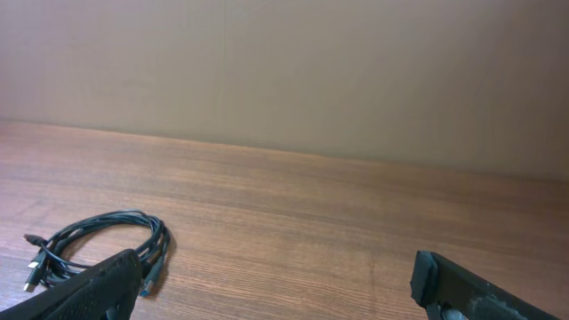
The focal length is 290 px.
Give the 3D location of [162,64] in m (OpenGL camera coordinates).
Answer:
(-0.255, 0.203, -0.613)

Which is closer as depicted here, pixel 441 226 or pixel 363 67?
pixel 441 226

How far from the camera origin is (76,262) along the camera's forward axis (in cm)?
32.6

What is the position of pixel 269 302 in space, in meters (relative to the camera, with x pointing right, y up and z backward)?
(-0.012, -0.147, -0.294)

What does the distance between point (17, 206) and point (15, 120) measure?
46.4 cm

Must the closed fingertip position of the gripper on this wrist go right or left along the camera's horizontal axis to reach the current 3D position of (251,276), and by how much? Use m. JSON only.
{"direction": "left", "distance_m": 0.034}

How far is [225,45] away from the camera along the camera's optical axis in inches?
22.72

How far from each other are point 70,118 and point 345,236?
0.71m

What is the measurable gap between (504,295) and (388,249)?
33.3 centimetres

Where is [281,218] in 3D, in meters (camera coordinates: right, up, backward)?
(0.000, -0.086, -0.423)

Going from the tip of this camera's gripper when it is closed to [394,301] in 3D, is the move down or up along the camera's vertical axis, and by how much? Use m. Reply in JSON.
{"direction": "down", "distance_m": 0.115}

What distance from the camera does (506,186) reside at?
54.7cm

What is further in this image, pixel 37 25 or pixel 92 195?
pixel 37 25

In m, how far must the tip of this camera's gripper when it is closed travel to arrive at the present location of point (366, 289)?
0.26

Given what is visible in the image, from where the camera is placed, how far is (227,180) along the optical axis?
511 mm

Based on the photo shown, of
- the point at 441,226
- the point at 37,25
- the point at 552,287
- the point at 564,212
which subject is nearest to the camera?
the point at 552,287

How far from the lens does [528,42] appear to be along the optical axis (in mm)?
497

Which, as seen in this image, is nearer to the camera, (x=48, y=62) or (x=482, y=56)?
(x=482, y=56)

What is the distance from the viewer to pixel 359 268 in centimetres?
34.1

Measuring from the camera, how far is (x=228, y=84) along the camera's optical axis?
0.61 metres

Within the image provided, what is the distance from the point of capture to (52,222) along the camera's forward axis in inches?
15.14

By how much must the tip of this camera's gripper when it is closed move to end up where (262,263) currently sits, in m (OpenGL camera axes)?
(-0.022, -0.088, -0.246)

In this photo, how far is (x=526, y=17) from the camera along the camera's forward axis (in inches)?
18.98

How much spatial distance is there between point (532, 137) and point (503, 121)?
69 millimetres

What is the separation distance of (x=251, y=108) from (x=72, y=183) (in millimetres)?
353

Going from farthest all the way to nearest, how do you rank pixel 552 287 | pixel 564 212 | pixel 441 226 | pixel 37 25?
1. pixel 37 25
2. pixel 564 212
3. pixel 441 226
4. pixel 552 287

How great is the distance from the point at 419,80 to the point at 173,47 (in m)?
0.50
